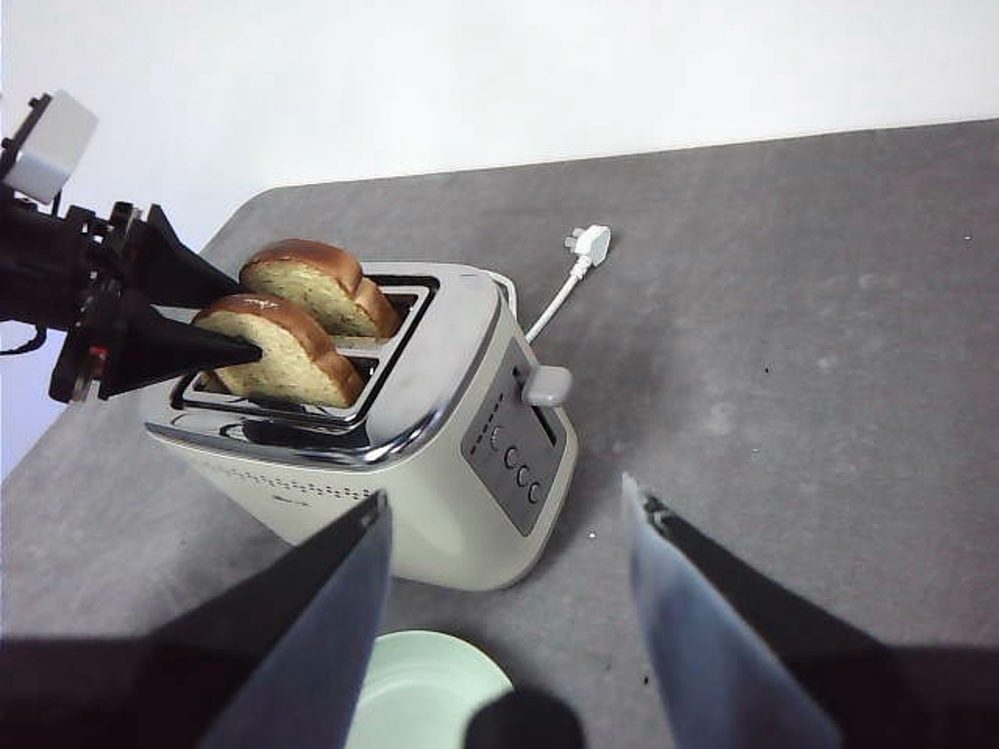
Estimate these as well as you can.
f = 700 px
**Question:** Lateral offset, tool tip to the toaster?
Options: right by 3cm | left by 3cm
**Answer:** left by 3cm

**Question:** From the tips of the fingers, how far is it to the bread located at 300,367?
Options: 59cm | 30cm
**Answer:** 30cm

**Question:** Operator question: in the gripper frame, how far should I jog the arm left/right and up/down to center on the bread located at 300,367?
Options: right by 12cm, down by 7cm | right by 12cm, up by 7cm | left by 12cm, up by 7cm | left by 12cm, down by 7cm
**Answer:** left by 12cm, down by 7cm

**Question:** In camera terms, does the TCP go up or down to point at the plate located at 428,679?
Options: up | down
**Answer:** down

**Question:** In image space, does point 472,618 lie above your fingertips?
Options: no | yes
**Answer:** no

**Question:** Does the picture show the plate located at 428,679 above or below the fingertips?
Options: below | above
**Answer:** below

